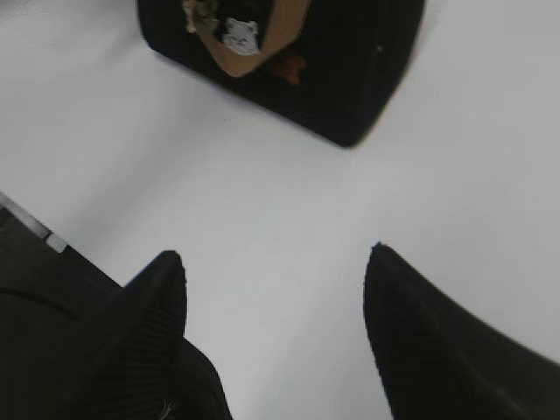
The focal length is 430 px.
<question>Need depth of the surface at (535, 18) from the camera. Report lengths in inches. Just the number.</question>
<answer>19.1</answer>
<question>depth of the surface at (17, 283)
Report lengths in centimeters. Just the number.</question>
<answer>36.4</answer>
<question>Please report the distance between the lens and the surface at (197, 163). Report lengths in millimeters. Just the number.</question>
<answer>412</answer>
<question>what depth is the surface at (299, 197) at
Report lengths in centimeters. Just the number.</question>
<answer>38.9</answer>
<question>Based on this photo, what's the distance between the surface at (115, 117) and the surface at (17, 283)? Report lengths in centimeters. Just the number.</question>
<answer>18.0</answer>
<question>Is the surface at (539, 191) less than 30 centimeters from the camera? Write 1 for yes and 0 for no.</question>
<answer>0</answer>
